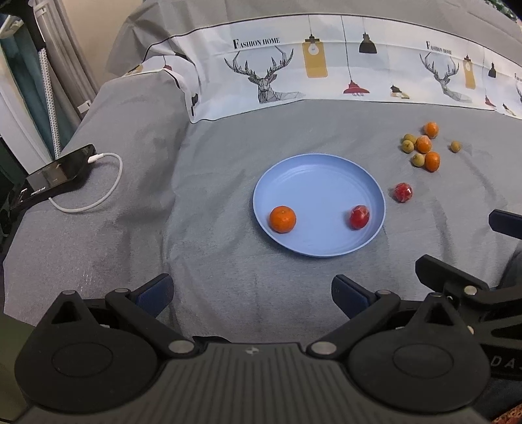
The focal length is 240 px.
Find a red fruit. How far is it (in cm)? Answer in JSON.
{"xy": [359, 217], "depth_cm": 31.9}
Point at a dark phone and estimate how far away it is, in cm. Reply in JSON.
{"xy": [66, 174], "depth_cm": 23.4}
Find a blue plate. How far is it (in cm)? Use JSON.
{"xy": [321, 187], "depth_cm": 38.5}
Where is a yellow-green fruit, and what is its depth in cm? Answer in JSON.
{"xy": [406, 146], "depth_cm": 40.7}
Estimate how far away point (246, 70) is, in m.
0.59
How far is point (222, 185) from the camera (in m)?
0.42
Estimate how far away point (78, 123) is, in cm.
66.3
